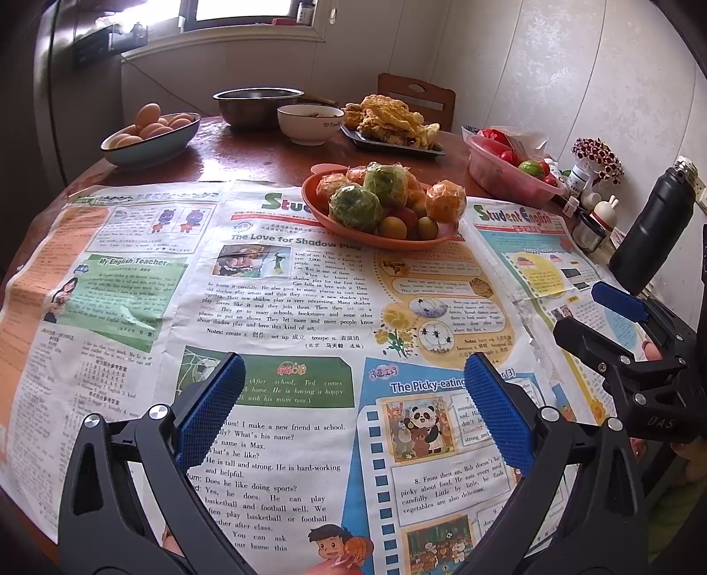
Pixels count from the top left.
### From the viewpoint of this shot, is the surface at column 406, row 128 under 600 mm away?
Yes

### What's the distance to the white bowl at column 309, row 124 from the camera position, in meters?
0.361 m

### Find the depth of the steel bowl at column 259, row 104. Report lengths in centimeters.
38.6 cm

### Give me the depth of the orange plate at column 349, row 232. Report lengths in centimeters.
21.3 cm

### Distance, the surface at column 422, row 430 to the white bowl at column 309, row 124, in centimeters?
40.9 cm

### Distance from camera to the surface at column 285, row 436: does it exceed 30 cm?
No

